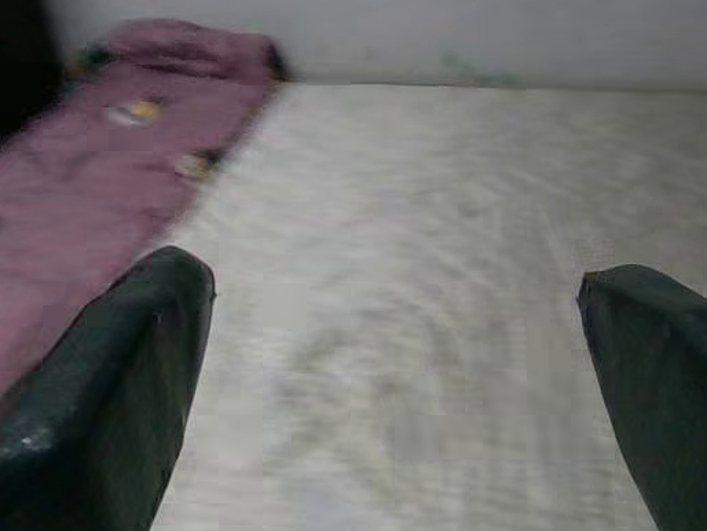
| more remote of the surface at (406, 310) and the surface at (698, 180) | surface at (698, 180) |
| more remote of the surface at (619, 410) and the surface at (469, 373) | surface at (469, 373) |
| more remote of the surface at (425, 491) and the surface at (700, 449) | surface at (425, 491) |
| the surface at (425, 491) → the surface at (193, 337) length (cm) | 46 |
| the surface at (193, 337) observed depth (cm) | 9 |
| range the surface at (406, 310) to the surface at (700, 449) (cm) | 63 |
